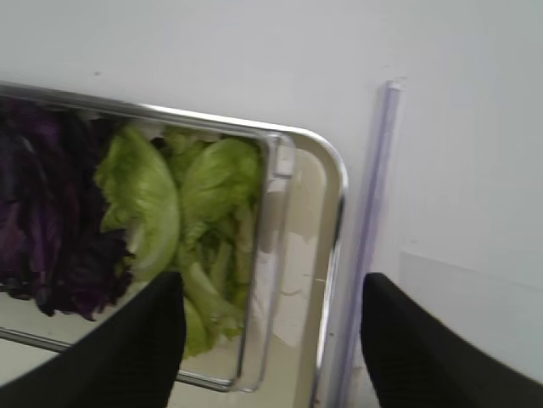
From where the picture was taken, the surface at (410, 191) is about 24.7 cm away.
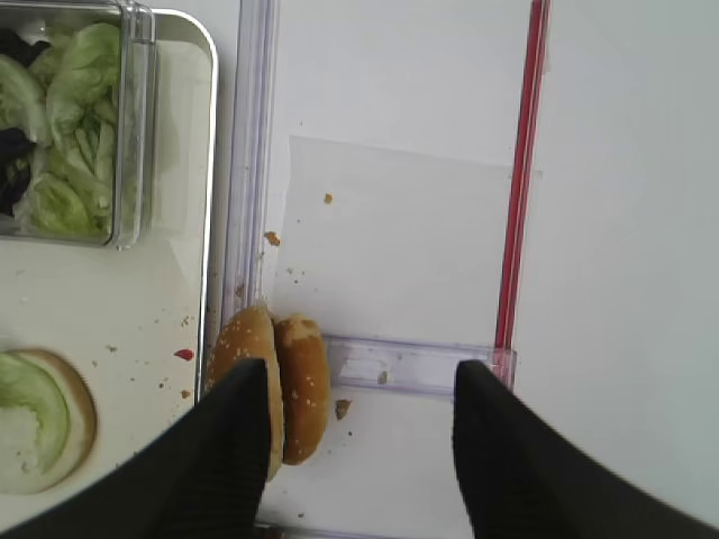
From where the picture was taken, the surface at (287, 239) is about 34.9 cm away.
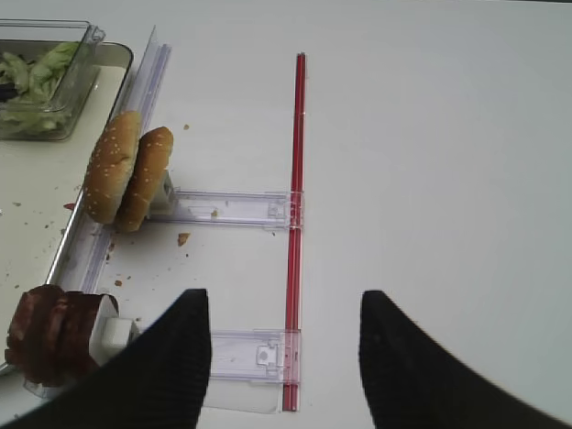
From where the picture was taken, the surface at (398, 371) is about 8.5 cm away.
